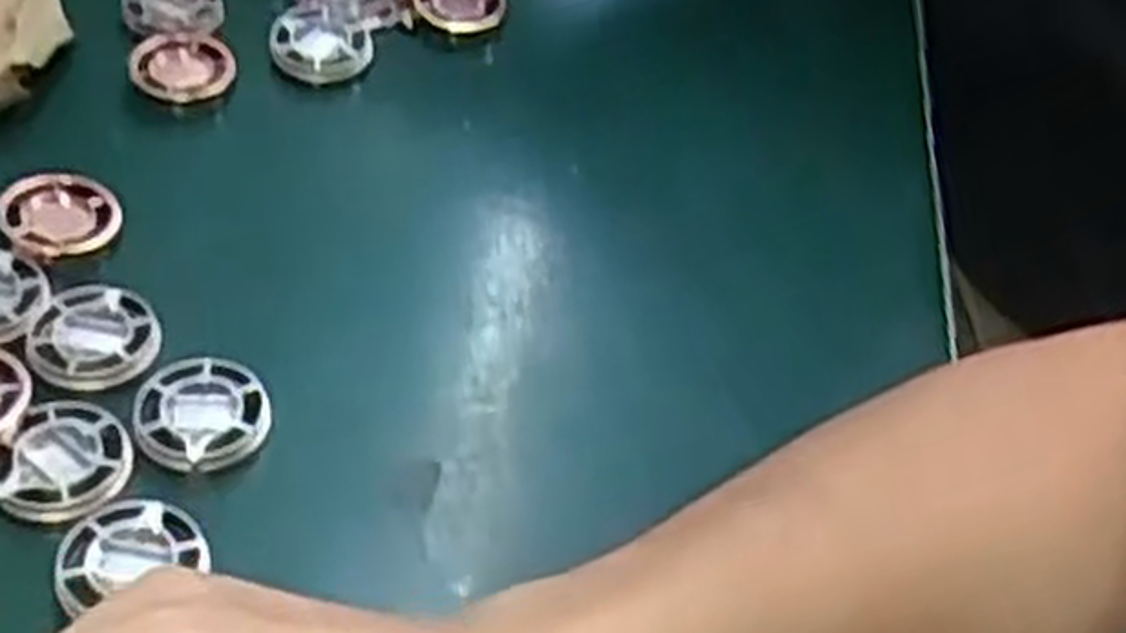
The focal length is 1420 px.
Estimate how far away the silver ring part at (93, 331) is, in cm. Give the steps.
Edge pixels: (24, 339), (162, 339)
Physical size ≈ 4.4 cm
Size in the image = 162 - 24 = 138 px
Distance = focal length * physical size / size in the image = 1420 * 4.4 / 138 = 45.3 cm
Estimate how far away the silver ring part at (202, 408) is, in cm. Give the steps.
Edge pixels: (131, 415), (273, 415)
Physical size ≈ 4.3 cm
Size in the image = 273 - 131 = 142 px
Distance = focal length * physical size / size in the image = 1420 * 4.3 / 142 = 43.0 cm
